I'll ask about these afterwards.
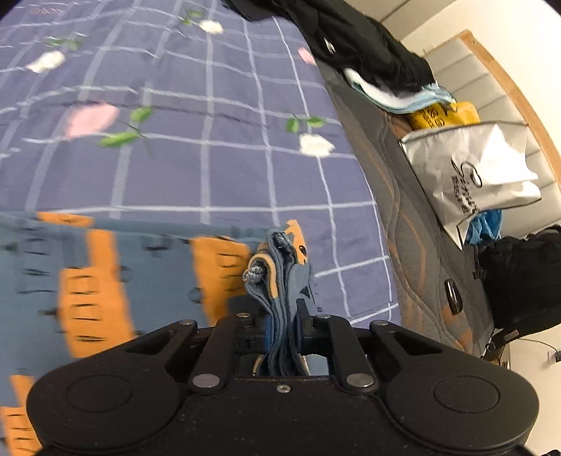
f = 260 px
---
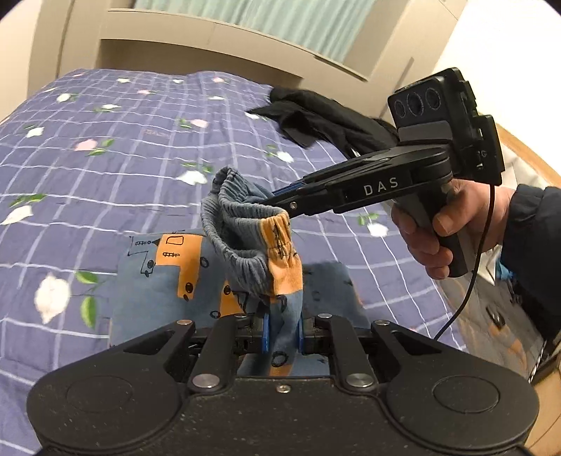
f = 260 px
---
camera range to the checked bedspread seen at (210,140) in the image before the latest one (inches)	8.5
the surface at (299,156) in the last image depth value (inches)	24.4
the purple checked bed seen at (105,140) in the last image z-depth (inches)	15.0
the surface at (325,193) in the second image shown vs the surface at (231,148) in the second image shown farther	surface at (231,148) in the second image shown
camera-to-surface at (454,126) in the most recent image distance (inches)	5.4
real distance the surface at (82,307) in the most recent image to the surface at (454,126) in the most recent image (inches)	13.2
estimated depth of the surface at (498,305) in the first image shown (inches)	26.4
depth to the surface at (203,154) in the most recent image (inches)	18.2
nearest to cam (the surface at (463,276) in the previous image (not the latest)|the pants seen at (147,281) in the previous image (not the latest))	pants seen at (147,281) in the previous image (not the latest)
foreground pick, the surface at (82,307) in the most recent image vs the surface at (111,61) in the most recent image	surface at (82,307) in the most recent image
